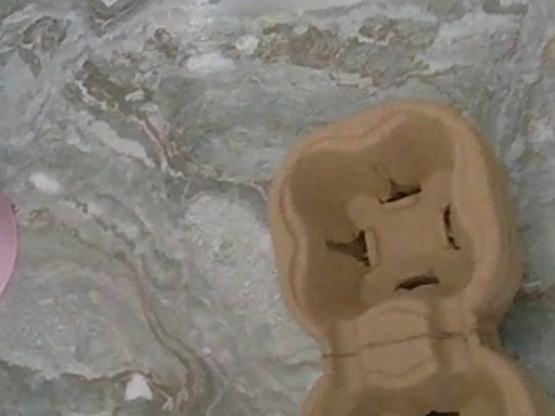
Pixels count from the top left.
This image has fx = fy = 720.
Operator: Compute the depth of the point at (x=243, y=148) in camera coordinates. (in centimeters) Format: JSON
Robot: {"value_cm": 46.1}
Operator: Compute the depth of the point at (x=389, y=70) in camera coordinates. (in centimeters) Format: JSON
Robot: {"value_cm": 42.3}
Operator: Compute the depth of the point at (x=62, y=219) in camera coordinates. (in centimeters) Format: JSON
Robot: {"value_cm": 52.5}
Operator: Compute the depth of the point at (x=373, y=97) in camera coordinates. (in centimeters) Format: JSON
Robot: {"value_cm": 42.4}
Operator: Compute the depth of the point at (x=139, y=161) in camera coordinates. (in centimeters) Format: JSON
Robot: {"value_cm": 50.2}
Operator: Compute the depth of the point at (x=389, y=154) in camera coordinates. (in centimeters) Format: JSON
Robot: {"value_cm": 33.2}
